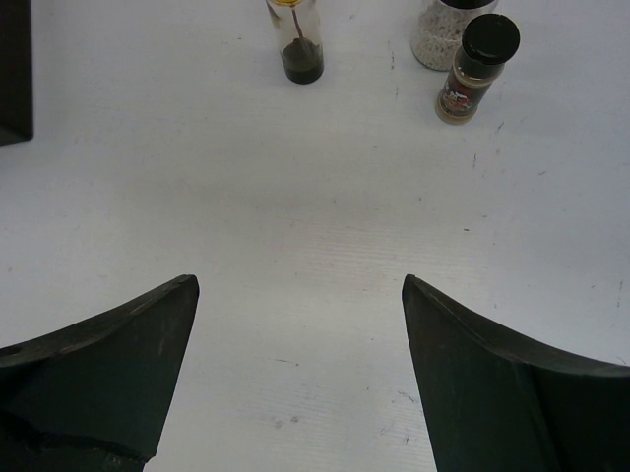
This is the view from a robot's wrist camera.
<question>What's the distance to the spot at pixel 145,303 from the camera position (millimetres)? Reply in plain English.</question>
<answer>The spot at pixel 145,303 is at a depth of 109 millimeters.</answer>
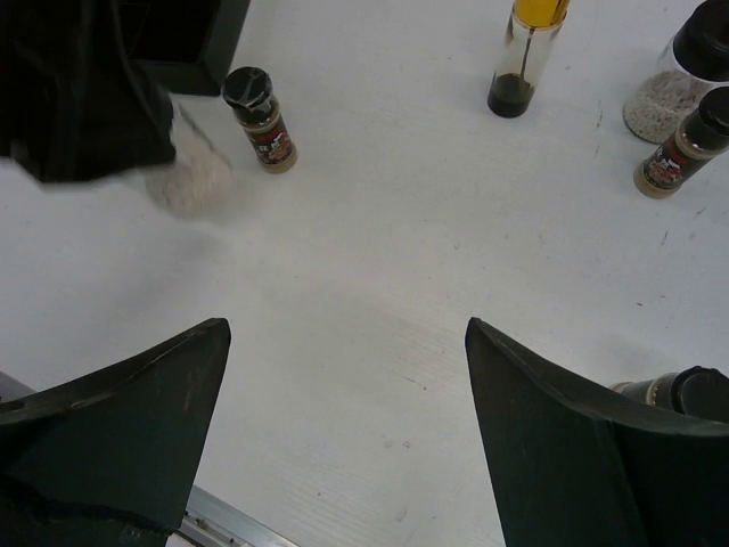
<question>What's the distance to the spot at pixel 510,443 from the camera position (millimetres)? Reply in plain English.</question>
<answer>The spot at pixel 510,443 is at a depth of 106 millimeters.</answer>
